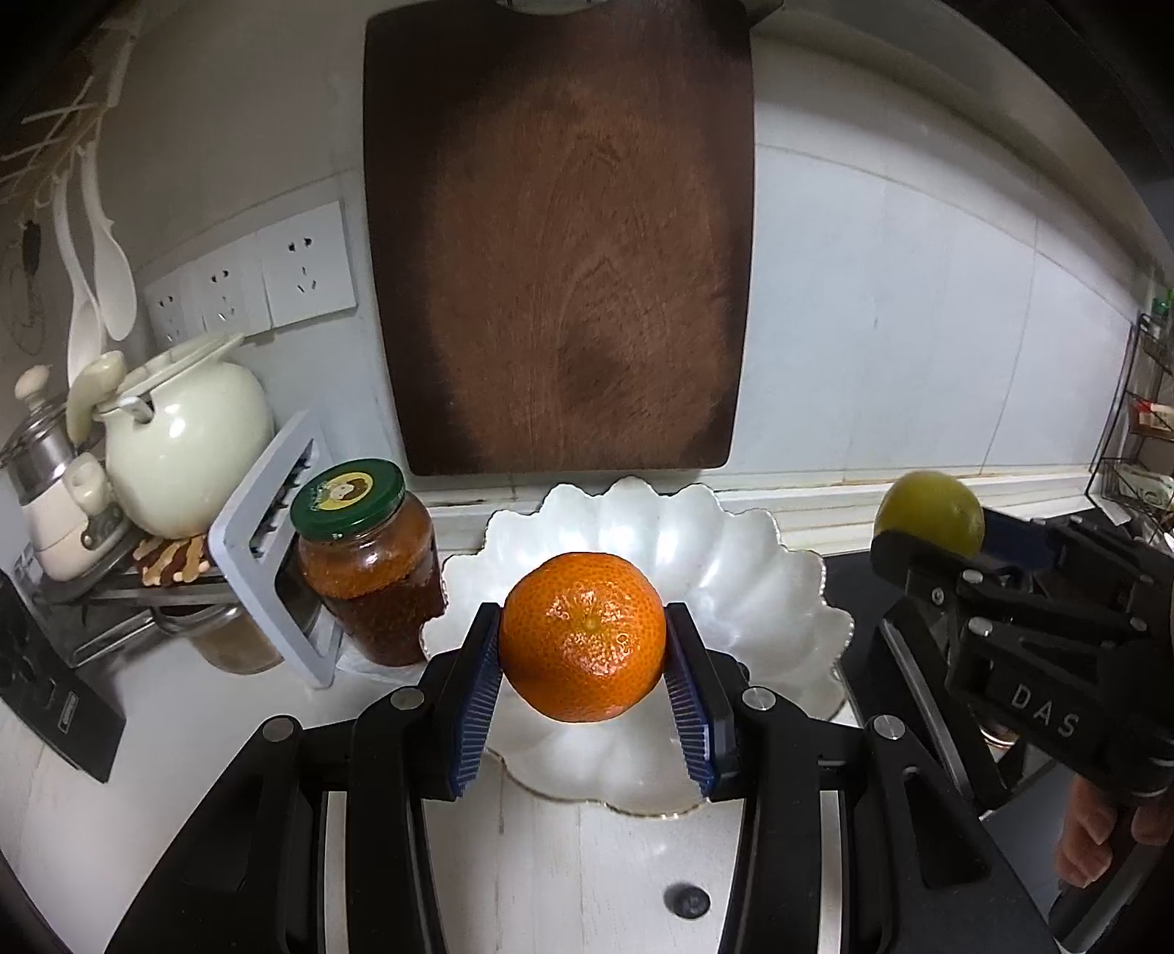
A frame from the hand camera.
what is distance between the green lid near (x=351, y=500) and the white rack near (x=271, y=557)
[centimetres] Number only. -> 7.4
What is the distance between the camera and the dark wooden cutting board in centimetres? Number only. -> 26.5
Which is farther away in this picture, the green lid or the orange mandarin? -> green lid
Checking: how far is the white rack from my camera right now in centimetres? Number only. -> 24.8
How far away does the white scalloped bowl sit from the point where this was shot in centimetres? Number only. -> 35.7
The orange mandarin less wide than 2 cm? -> no
